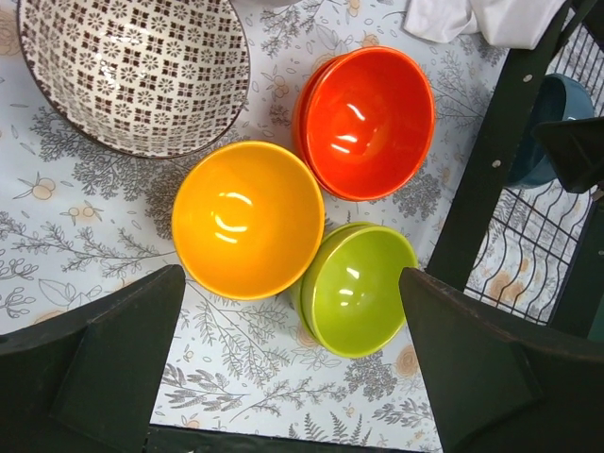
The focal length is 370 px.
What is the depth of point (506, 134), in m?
0.367
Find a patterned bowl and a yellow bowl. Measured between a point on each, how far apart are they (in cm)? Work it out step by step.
Patterned bowl: at (147, 75), depth ≈ 24.2 cm
Yellow bowl: at (248, 214), depth ≈ 29.2 cm
Gap in the image plane ≈ 10.8 cm
Depth gap = 29.2 - 24.2 = 5.0 cm
Distance = √(gap in the image plane² + depth gap²) = √(10.8² + 5.0²) = 11.9 cm
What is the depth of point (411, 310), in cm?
13.8
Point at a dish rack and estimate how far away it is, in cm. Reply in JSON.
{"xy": [502, 230], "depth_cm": 47.8}
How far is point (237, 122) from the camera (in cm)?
29.8
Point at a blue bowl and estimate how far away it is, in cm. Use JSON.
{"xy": [562, 99], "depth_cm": 35.5}
